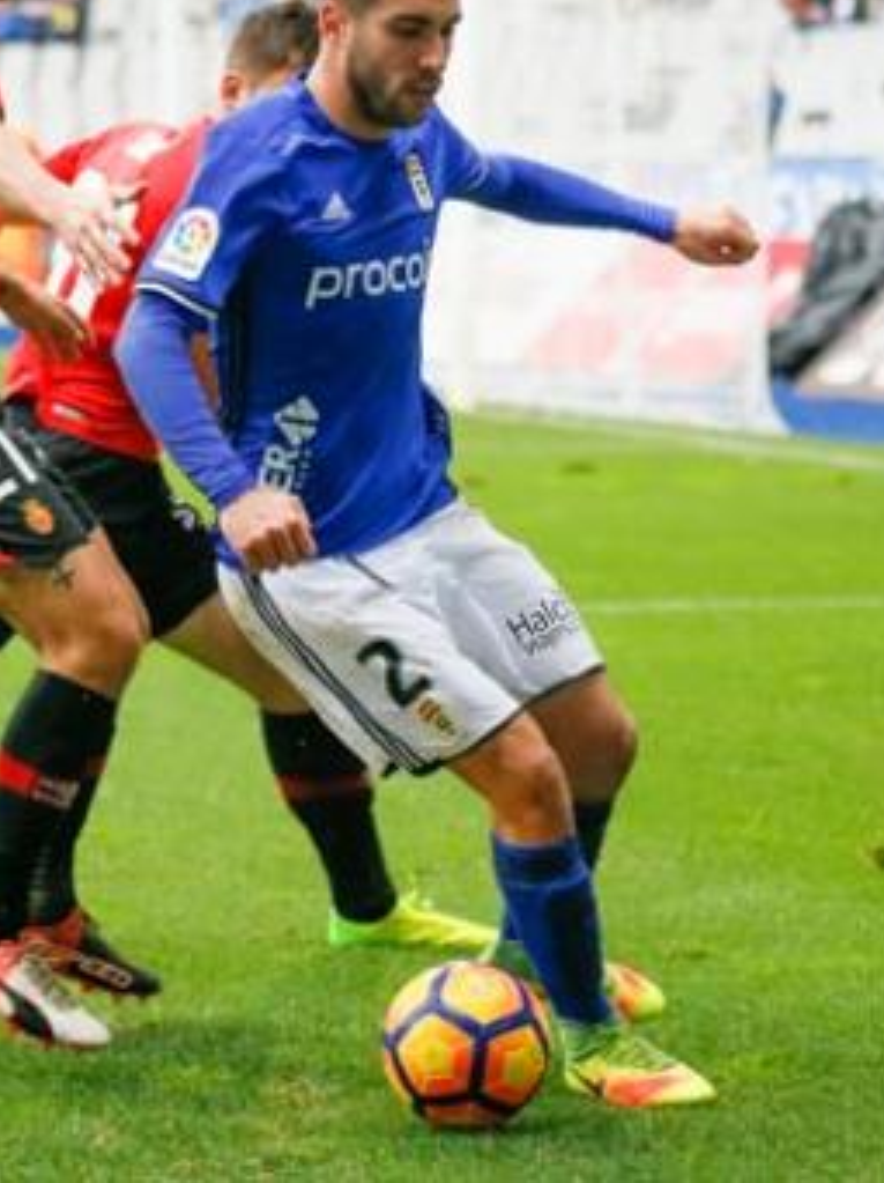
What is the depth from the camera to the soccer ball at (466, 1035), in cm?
557.4
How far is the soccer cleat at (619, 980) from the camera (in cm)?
630.9
